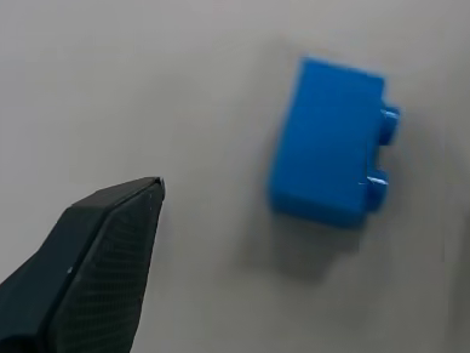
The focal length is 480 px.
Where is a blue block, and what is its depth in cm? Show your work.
Position in the image: (326, 177)
Edge pixels: (318, 220), (358, 70)
Size in pixels = sqrt((358 - 318)^2 + (220 - 70)^2) = 155 px
Actual size ≈ 3.6 cm
Depth = focal length * actual size / size in pixels = 480 * 3.6 / 155 = 11.1 cm
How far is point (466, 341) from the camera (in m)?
0.101
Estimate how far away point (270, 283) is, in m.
0.110
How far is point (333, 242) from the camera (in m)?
0.112
